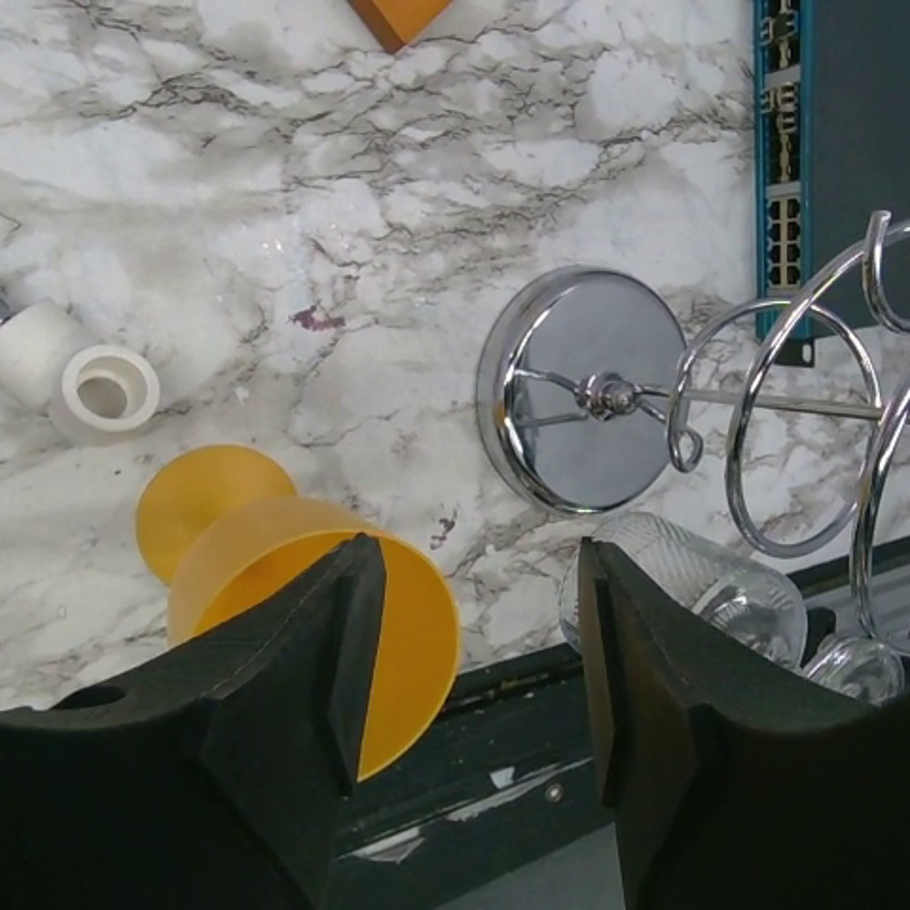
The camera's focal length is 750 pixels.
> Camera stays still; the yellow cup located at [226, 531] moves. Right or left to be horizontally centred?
right
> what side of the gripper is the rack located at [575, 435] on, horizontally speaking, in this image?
right
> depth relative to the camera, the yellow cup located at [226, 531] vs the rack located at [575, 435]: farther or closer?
closer
